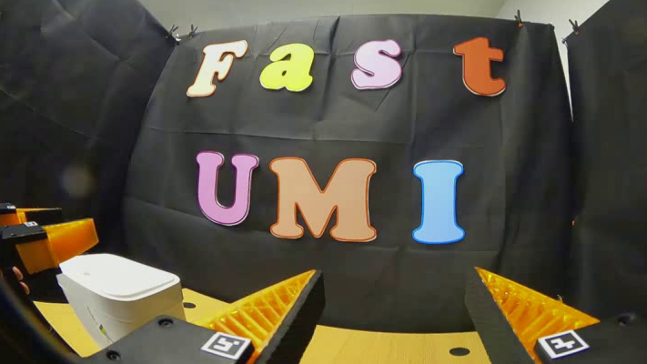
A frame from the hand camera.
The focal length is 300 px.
Which is nearer in depth, the spot at pixel 598,46 or the spot at pixel 140,161? Reply in plain English.
It's the spot at pixel 598,46.
Which is nearer in depth, the spot at pixel 236,40 or the spot at pixel 258,195? Reply in plain English.
It's the spot at pixel 258,195.
Which is nearer in depth, the spot at pixel 227,299 or the spot at pixel 220,85? Reply in plain English.
It's the spot at pixel 227,299.
What's the distance from my viewpoint to the spot at pixel 179,206? Measure in centimeters. Round it. Reply in plain English.
The camera is 107 centimetres from the spot at pixel 179,206.
What is the true 3D distance from the spot at pixel 140,161 to the spot at pixel 258,195? Measure in centimeters. Round it. Reply in plain English.
Somewhere around 61 centimetres.
